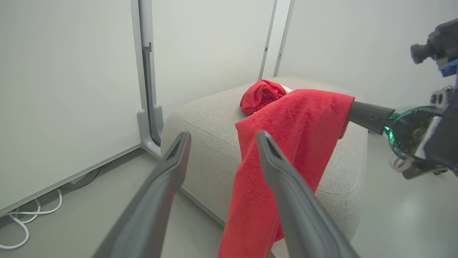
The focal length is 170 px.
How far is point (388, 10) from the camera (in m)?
0.901
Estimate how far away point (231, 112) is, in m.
0.513
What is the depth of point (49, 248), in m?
0.453
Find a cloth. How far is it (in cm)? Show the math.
Location: (266, 91)
Endpoints: (240, 106), (278, 84)
Span in pixels = sqrt((278 - 240)^2 + (106 - 84)^2) = 44 px
Actual span ≈ 12.0 cm
Distance from the camera = focal length * actual span / span in pixels = 170 * 12.0 / 44 = 46.4 cm
